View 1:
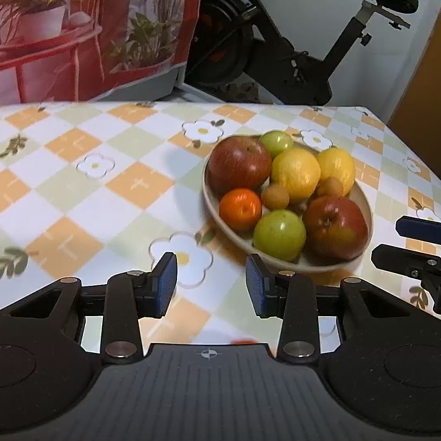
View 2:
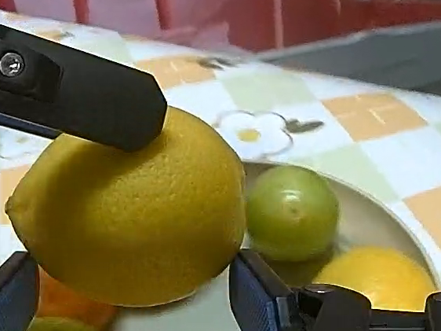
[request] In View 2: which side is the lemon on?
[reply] left
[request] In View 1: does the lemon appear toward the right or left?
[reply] right
